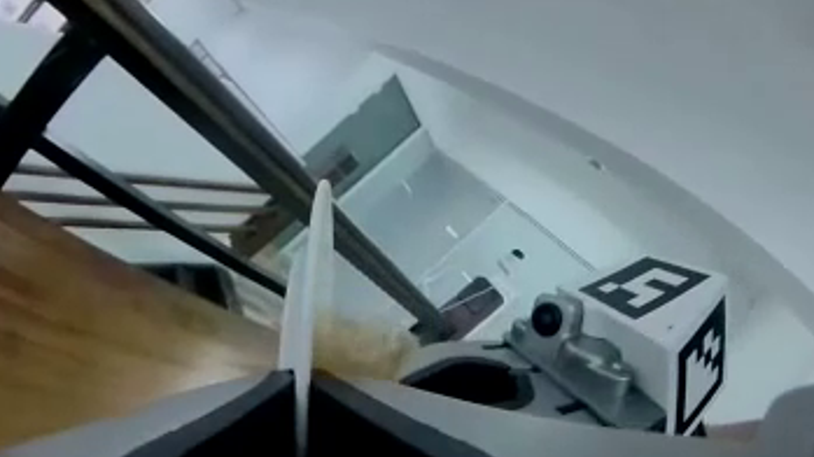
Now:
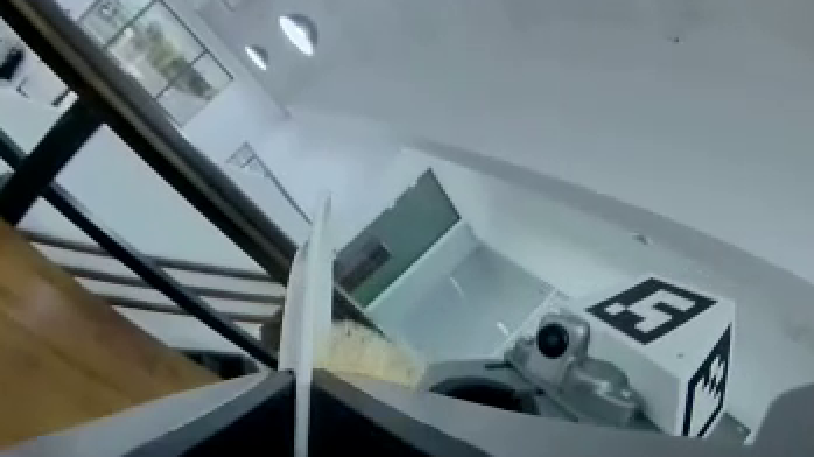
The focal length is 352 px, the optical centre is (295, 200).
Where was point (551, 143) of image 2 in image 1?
[525, 65]
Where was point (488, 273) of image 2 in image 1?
[442, 179]
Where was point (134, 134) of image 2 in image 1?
[150, 70]
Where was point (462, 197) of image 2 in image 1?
[423, 103]
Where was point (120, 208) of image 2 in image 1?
[79, 125]
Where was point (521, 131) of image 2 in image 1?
[495, 49]
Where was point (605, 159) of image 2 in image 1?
[577, 89]
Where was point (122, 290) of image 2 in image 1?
[85, 210]
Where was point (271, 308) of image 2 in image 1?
[245, 218]
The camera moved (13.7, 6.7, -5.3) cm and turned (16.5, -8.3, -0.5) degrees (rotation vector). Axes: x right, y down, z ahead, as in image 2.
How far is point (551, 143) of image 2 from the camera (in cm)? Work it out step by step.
In image 1: (525, 65)
Lens distortion: too large to triangulate
Depth ≈ 188.6 cm
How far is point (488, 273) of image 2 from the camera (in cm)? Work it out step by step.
In image 1: (442, 179)
Lens distortion: too large to triangulate
Depth ≈ 376.8 cm
